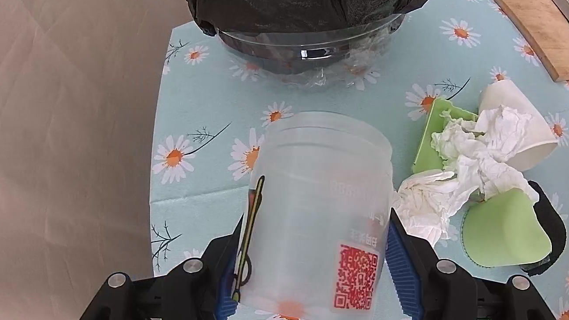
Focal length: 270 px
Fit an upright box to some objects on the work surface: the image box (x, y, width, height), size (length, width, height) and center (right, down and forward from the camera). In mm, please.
1. green plastic cup: [462, 188, 90, 79], [68, 40, 83], [177, 69, 171] mm

